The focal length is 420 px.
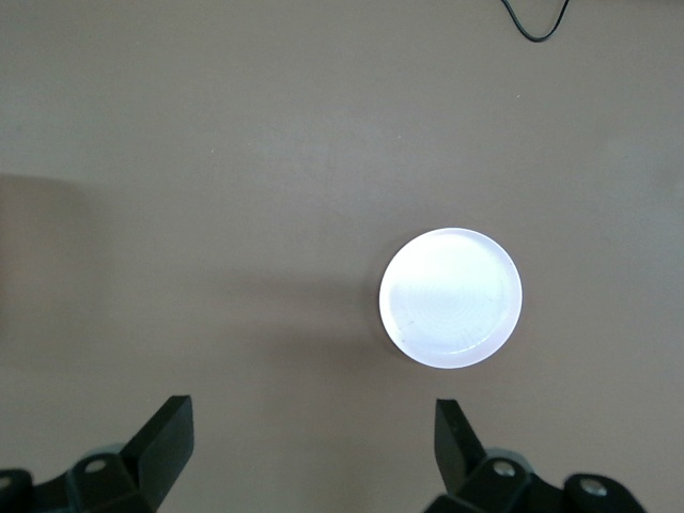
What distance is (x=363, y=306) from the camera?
1.818 ft

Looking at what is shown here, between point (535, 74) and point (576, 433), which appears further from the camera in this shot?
point (576, 433)

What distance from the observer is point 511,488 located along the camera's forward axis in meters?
0.097

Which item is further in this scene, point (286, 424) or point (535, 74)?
point (286, 424)

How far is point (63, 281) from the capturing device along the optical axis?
1.800 ft

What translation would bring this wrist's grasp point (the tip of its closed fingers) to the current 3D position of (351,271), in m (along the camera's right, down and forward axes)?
(0.019, -0.042, 0.385)

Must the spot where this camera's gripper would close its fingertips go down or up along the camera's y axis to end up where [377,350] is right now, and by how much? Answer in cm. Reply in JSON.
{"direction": "down", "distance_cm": 6.5}

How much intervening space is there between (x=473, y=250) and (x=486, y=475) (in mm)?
460

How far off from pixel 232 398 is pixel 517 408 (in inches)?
15.55

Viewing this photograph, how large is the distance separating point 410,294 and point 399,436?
0.203 m

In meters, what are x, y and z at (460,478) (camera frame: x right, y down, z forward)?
(0.033, 0.063, 0.117)

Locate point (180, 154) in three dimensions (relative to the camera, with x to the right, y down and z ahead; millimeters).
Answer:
(-212, -134, 531)

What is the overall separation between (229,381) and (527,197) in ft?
1.538

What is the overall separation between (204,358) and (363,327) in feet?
0.724

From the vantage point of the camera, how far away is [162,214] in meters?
0.540

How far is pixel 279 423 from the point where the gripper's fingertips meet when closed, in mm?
449

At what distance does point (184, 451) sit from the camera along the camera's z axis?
144mm

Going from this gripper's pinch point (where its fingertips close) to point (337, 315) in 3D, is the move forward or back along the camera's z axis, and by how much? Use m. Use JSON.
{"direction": "forward", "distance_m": 0.392}

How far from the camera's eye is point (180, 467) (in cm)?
13.8

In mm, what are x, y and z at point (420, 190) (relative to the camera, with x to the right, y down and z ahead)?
(99, -88, 538)

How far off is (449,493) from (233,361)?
0.475 metres

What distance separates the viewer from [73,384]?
564 millimetres

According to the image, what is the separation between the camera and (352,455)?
577 millimetres

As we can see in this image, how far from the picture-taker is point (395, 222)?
0.542 m

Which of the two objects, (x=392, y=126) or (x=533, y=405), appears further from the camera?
(x=533, y=405)
